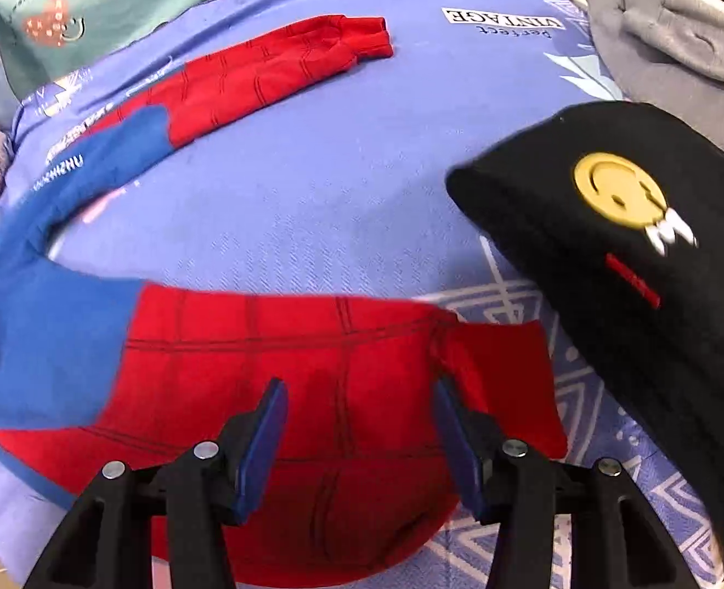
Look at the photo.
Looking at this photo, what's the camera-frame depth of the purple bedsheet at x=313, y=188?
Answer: 208 mm
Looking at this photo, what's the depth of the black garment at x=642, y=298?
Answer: 74 mm
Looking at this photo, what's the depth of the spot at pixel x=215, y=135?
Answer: 256 mm
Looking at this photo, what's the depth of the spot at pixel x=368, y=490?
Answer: 114 mm
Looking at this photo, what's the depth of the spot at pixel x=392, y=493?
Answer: 112 mm
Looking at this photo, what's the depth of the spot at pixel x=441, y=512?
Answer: 104 mm
